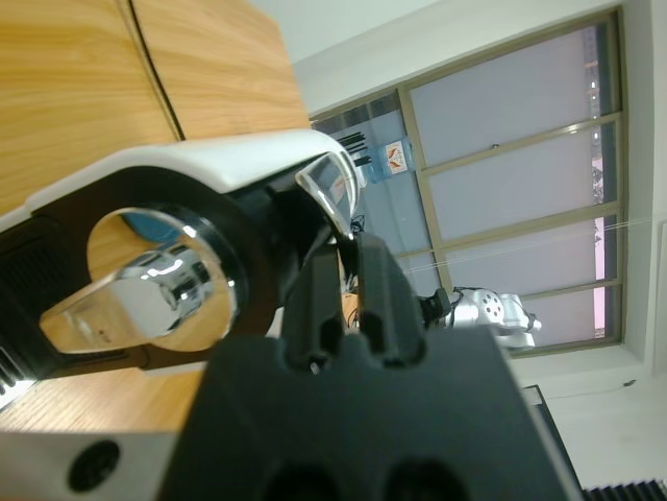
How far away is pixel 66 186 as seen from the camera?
0.125 meters

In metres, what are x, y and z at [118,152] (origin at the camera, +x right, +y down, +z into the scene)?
(-0.084, -0.045, 0.117)

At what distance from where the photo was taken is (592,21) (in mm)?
1754

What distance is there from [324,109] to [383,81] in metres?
0.404

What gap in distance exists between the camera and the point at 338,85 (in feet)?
6.447

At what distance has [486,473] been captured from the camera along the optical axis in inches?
1.53

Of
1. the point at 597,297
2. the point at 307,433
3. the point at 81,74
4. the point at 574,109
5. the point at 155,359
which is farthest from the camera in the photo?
the point at 597,297

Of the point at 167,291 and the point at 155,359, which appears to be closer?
the point at 167,291

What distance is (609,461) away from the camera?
6.401ft

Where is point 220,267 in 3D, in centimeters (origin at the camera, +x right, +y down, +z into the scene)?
(-4.6, -0.1, 11.8)

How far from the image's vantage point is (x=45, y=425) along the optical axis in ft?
0.682

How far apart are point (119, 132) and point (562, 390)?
120.36 inches

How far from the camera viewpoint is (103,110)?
29.8 centimetres

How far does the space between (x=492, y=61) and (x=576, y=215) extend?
3.949 ft

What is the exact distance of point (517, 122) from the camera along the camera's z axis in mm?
2035

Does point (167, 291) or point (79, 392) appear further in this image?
point (79, 392)

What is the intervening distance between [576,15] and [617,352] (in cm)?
240.1

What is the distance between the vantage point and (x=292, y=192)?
14.8cm

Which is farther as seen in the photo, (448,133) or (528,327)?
(448,133)

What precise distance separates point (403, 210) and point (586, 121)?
127.0 centimetres

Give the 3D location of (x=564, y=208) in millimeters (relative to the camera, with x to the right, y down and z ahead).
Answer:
(1586, -441, 2185)

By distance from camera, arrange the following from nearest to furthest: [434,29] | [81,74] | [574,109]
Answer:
[81,74]
[434,29]
[574,109]

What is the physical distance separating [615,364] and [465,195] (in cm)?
178.7
